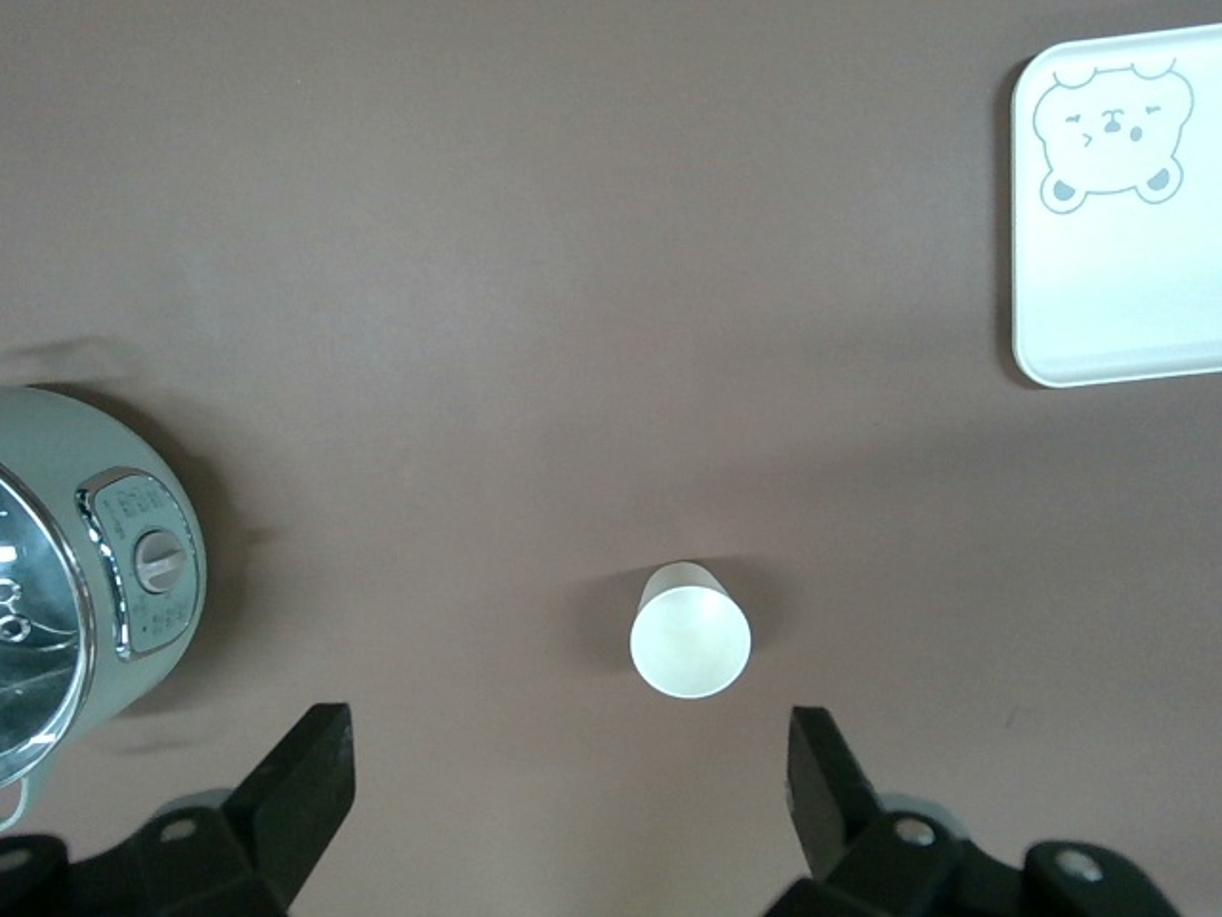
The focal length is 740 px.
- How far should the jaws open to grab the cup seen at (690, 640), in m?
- about 0.077 meters
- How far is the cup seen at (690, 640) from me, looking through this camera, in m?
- about 0.467 meters
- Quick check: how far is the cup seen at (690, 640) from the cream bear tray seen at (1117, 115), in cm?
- about 44.5 centimeters
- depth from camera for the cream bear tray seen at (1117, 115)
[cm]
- about 48.4 centimeters
